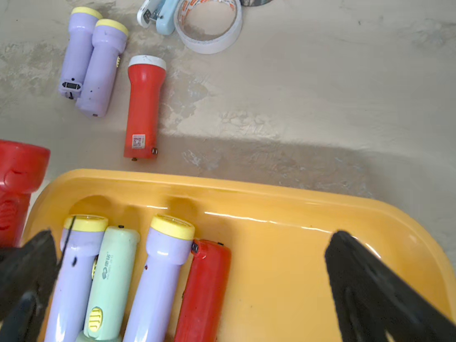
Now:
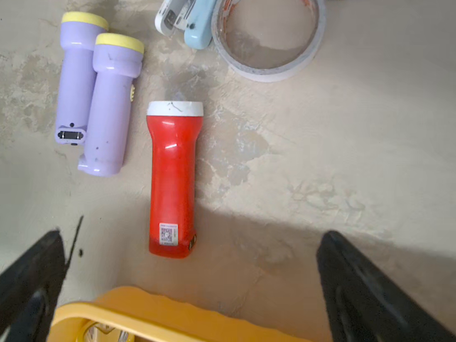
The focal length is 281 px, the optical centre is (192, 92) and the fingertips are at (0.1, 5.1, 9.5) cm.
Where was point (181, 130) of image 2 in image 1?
[151, 73]
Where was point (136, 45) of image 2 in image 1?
[124, 29]
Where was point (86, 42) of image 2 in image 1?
[88, 26]
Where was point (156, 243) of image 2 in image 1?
[129, 148]
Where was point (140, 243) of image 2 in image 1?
[116, 156]
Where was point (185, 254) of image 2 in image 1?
[150, 157]
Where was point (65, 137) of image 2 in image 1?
[67, 86]
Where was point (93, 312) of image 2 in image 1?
[89, 171]
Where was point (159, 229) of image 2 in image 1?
[132, 138]
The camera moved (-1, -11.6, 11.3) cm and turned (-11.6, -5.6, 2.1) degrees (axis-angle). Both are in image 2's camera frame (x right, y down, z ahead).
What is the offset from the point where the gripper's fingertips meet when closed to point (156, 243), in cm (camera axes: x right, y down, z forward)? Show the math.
Match in image 1: (129, 148)
Lens distortion: small
Without the rotation = (129, 148) rotated by (11.6, 5.6, -2.1) degrees = (159, 92)
Disparity in y = 92 - 243 = -151 px
Pixels from centre = 92 - 92 = 0 px
Depth = (focal length · move down - pixels from centre · move ahead) / disparity = (281 · (-11.6) - 0 · 11.3) / (-151) = (-3259.6 - 0) / (-151) = -3259.6 / (-151) = 21.6 cm
Right of the camera ≈ -2.8 cm
Down from the camera ≈ 10.8 cm
Offset = (right, down, depth) - fingertips = (-2.8, 10.8, 21.6) - (0.1, 5.1, 9.5) = (-2.9, 5.7, 12.1) cm
Between the fingers? no
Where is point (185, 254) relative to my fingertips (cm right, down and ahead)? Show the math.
Match in image 1: (150, 157)
Lens distortion: small
Without the rotation = (150, 157) rotated by (11.6, 5.6, -2.1) degrees = (180, 100)
Disparity in y = 100 - 254 = -154 px
Pixels from centre = 100 - 92 = 8 px
Depth = (focal length · move down - pixels from centre · move ahead) / disparity = (281 · (-11.6) - 8 · 11.3) / (-154) = (-3259.6 - 90.4) / (-154) = -3350 / (-154) = 21.8 cm
Right of the camera ≈ -0.5 cm
Down from the camera ≈ 11.7 cm
Offset = (right, down, depth) - fingertips = (-0.5, 11.7, 21.8) - (0.1, 5.1, 9.5) = (-0.6, 6.6, 12.3) cm
Between the fingers? no
